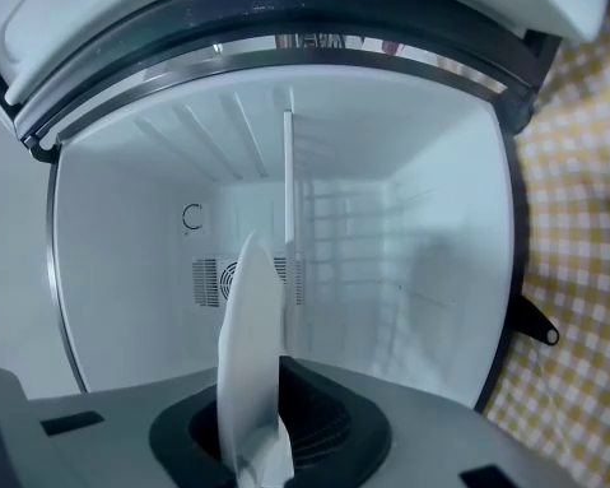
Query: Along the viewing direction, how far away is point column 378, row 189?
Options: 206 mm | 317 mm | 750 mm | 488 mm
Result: 317 mm
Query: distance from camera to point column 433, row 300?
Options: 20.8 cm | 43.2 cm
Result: 20.8 cm
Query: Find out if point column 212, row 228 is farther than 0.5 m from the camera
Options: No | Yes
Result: No
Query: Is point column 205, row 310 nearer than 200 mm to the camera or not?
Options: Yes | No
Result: No
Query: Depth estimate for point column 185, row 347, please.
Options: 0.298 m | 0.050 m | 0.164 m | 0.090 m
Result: 0.298 m
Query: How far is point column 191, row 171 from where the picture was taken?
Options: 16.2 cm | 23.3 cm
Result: 23.3 cm
